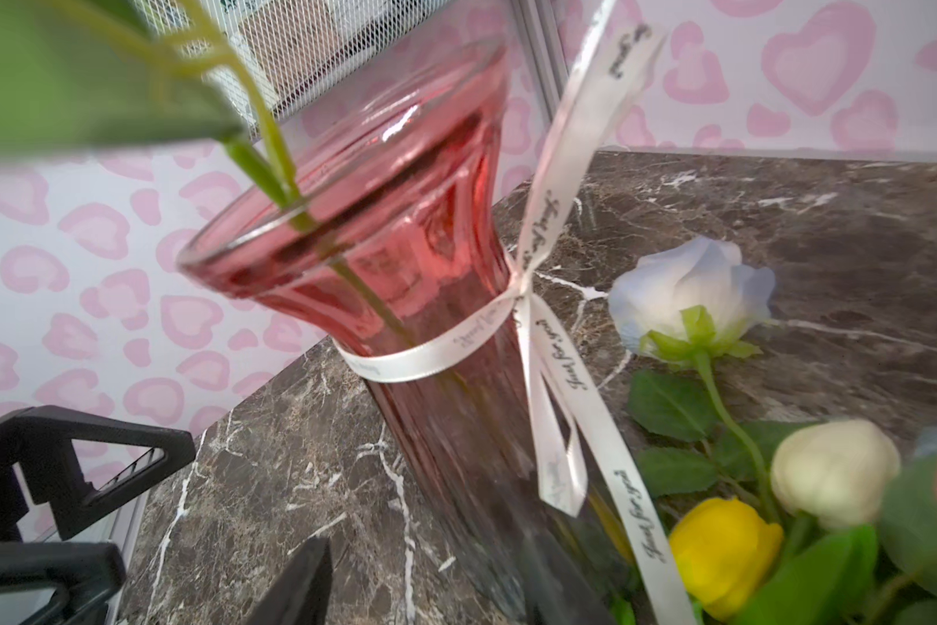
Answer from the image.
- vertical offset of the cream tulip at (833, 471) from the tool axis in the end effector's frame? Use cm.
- For the arm to point straight at the cream tulip at (833, 471), its up/down shift in gripper coordinates is 2.4 centimetres down.
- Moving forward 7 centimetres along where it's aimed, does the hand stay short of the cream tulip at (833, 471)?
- No.
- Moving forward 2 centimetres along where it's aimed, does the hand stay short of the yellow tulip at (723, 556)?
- Yes.
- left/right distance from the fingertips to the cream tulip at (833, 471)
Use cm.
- Just about 16.2 centimetres right.
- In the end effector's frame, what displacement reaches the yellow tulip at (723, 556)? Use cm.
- It's 12.4 centimetres right, 5.8 centimetres down and 4.4 centimetres forward in the gripper's frame.
